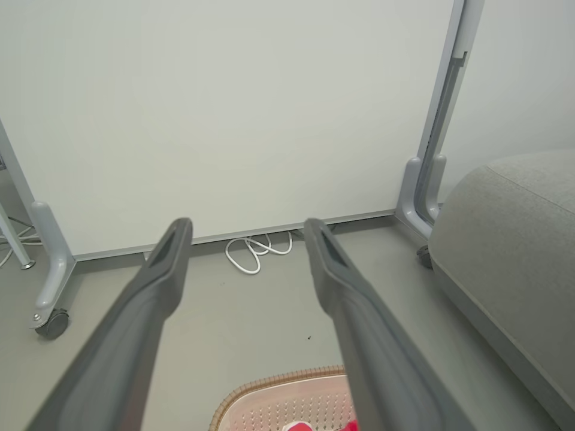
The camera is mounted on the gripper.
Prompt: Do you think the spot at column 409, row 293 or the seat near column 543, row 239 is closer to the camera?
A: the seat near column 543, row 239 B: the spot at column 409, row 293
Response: A

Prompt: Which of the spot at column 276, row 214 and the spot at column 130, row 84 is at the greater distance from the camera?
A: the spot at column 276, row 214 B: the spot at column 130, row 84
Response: A

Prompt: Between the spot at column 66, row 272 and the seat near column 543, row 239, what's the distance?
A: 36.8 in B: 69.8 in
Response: A

